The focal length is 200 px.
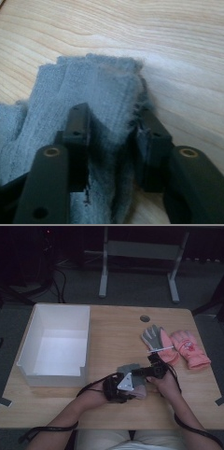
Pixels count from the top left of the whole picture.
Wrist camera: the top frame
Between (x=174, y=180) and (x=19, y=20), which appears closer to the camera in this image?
(x=174, y=180)

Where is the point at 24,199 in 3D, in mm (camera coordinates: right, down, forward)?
(-22, 22, 49)

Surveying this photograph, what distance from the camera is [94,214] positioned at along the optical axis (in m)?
0.085

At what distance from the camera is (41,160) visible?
64 millimetres

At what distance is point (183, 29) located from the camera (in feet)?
0.398

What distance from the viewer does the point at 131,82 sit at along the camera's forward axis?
0.291 feet

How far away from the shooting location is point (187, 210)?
0.195ft

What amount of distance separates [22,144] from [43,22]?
111mm

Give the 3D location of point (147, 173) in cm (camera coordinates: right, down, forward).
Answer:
(1.3, 2.3, 7.8)

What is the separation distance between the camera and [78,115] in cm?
8.9

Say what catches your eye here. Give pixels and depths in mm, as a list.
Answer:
- grey knit glove (96, 88): 99 mm

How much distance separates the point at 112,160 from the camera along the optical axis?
85 millimetres

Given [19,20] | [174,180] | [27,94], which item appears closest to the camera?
[174,180]

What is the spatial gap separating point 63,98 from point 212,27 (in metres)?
0.090

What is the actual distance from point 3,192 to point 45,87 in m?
0.077

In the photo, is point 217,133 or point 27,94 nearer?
point 217,133

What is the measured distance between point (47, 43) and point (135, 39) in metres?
0.072

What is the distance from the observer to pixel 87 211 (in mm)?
85
